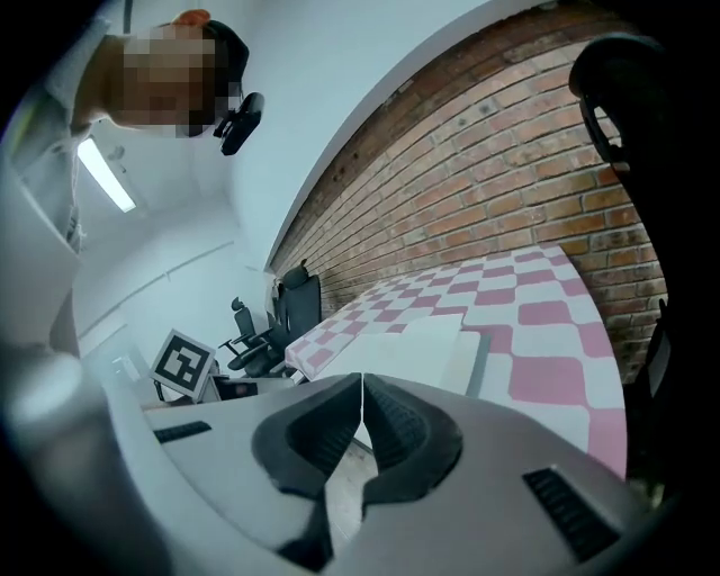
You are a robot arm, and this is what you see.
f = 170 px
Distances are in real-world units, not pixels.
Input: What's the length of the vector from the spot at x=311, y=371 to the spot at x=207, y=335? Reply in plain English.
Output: I'd say 2859 mm.
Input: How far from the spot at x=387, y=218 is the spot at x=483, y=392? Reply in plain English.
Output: Just about 729 mm.
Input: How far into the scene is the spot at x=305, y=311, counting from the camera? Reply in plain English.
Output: That's 1163 mm.
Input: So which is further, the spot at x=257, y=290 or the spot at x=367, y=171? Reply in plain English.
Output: The spot at x=257, y=290, I'd say.
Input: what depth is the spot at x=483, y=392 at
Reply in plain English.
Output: It's 153 mm away.
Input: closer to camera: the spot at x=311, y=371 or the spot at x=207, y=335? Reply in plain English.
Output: The spot at x=311, y=371 is nearer.
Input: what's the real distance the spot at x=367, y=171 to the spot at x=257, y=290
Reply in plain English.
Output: About 2645 mm.
